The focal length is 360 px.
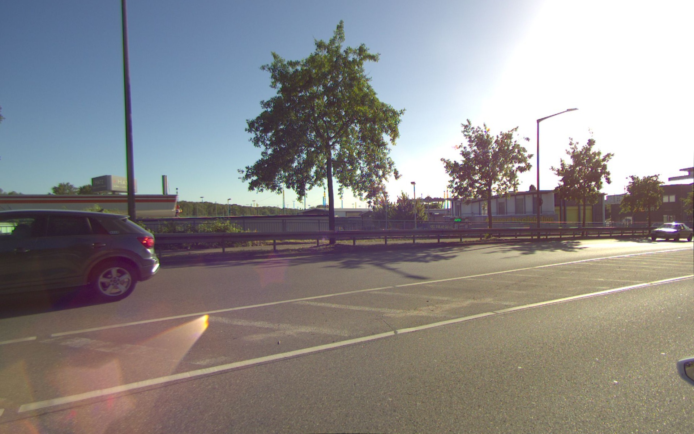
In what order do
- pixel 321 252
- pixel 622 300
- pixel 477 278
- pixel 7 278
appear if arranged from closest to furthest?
pixel 7 278, pixel 622 300, pixel 477 278, pixel 321 252

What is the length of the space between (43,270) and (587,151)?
34.9 metres

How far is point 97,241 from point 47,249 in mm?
668

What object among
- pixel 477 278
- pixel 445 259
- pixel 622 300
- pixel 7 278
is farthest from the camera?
pixel 445 259

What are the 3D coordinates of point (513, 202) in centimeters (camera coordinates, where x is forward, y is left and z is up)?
(4863, -2243, 221)

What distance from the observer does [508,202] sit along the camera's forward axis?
4879 cm

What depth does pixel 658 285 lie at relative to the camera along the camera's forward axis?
27.7 ft

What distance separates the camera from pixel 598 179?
28.0 meters

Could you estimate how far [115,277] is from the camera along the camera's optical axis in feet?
20.0

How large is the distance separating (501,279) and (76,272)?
8768 millimetres

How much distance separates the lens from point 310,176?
18.4 meters

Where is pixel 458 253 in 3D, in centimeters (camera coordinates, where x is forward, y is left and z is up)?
(1460, -446, -134)

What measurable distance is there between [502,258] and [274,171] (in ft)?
33.0

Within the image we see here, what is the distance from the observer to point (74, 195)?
18.5 metres

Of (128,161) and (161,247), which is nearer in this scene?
(161,247)

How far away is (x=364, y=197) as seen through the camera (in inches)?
727

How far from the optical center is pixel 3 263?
5.44 meters

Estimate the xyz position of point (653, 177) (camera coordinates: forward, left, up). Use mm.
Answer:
(36515, -31152, 4130)

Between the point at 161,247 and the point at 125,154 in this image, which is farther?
the point at 125,154

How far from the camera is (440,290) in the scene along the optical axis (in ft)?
24.2

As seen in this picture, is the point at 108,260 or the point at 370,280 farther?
the point at 370,280

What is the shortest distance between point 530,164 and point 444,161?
17.0 ft

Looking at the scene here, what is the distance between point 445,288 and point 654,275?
275 inches
